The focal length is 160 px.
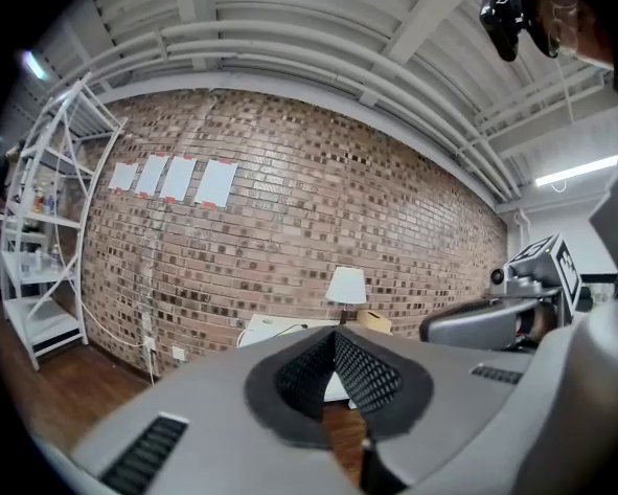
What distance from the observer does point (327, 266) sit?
983mm

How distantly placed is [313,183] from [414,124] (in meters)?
1.46

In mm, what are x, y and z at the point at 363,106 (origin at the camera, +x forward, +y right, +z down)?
(1123, 468, -1333)

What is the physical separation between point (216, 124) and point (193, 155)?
291 mm

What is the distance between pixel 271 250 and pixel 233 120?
3.249 ft

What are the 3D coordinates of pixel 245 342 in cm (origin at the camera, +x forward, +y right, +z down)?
(55.5, -25.9, 37.2)

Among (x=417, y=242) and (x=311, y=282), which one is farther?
(x=417, y=242)

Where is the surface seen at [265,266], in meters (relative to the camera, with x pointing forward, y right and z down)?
(0.917, -0.259, 0.110)

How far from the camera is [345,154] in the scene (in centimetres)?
105.8

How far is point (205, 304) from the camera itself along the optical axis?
33.04 inches

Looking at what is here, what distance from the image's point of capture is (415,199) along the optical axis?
3.795 ft

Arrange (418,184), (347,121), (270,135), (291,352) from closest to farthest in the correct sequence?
(291,352), (270,135), (347,121), (418,184)

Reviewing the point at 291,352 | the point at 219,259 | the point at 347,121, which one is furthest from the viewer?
the point at 347,121

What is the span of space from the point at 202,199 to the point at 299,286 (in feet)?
2.63

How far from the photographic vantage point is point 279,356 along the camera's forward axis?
66 millimetres

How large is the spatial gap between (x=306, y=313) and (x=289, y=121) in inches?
53.15

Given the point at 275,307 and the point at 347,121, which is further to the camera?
the point at 347,121

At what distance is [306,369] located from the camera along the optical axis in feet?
0.23

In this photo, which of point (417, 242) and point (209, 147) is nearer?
point (209, 147)

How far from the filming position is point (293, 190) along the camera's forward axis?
97.4cm

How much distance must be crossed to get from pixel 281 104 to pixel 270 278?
1313 mm

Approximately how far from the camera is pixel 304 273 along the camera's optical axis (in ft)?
3.14

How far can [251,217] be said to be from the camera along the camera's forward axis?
0.92 m
